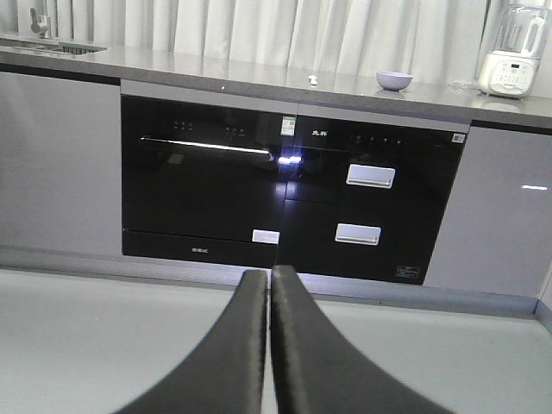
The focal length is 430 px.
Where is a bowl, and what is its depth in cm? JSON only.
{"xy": [392, 81], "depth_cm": 163.5}
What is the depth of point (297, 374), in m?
0.071
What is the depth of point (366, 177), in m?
1.546
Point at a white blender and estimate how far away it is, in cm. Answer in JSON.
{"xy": [511, 66], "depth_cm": 171.3}
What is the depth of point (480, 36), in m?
1.918
